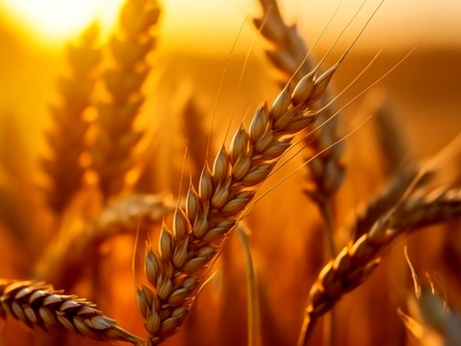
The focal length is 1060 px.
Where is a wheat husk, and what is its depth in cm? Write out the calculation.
Pixel: (72, 121)
Edges: (55, 211), (93, 22)
Size in the image = sqrt((93 - 55)**2 + (211 - 22)**2) = 193 px
Actual size ~ 8.0 cm
Depth = focal length * actual size / size in the image = 1060 * 8.0 / 193 = 43.9 cm
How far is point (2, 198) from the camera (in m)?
0.466
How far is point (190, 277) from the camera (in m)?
0.289
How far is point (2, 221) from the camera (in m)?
0.457
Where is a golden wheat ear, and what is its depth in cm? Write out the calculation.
Pixel: (221, 206)
Edges: (149, 343), (339, 63)
Size in the image = sqrt((339 - 149)**2 + (343 - 63)**2) = 338 px
Actual size ~ 9.3 cm
Depth = focal length * actual size / size in the image = 1060 * 9.3 / 338 = 29.2 cm
